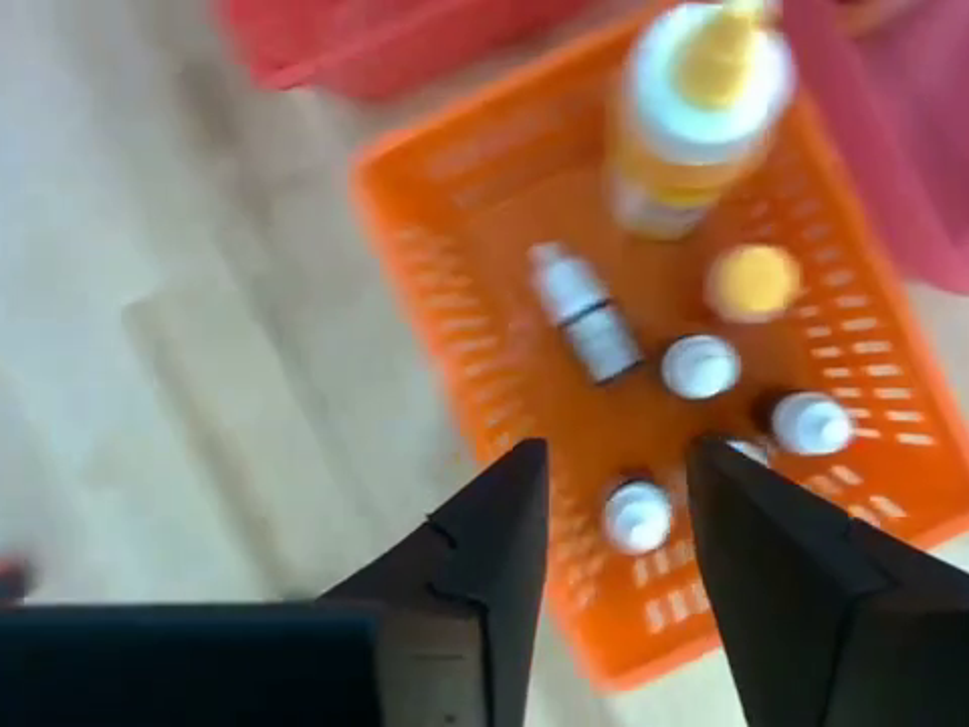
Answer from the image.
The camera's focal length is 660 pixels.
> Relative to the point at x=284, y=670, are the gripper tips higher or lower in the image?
higher
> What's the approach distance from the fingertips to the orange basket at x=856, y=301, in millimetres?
74 millimetres
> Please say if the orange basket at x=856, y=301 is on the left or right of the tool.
right
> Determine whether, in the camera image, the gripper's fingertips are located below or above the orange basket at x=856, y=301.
below
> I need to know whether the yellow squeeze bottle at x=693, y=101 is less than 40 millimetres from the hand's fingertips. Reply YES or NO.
NO
